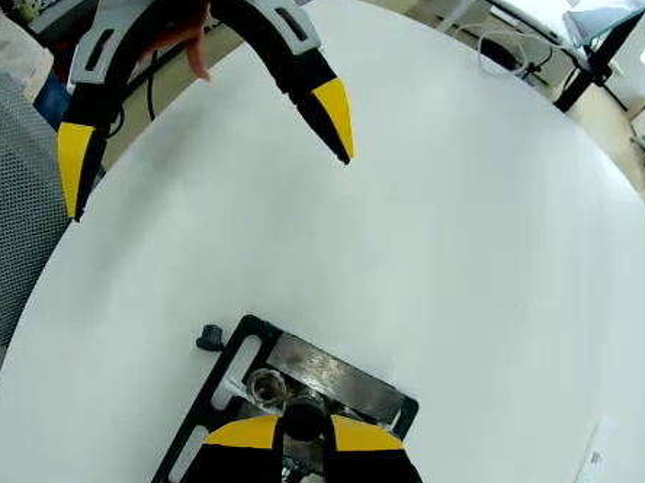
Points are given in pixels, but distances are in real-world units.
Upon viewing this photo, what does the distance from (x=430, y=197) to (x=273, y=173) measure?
0.437ft

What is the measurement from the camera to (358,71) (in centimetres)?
30.9

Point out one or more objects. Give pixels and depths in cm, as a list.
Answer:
- dark rubber stopper (302, 417): 11.5 cm
- open vial (269, 383): 13.6 cm

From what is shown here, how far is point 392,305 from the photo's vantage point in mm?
213

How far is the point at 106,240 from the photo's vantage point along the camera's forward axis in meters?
0.202

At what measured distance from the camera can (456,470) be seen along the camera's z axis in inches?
6.67

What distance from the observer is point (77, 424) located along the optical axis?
144 mm

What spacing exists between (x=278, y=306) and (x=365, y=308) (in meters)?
0.060

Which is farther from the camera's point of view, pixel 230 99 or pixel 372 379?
pixel 230 99

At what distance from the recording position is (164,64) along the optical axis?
134.6 centimetres

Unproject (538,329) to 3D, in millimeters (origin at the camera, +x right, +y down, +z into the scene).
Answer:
(198, 74, 221)

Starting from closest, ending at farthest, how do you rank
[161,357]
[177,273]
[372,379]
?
[372,379] < [161,357] < [177,273]

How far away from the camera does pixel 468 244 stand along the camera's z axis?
241mm

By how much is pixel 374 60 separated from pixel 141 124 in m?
1.219

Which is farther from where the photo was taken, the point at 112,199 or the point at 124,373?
the point at 112,199

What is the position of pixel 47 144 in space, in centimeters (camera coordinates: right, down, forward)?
(-24.0, -9.6, 18.2)

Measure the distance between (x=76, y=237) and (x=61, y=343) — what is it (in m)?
0.090

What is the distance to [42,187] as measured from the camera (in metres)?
0.195
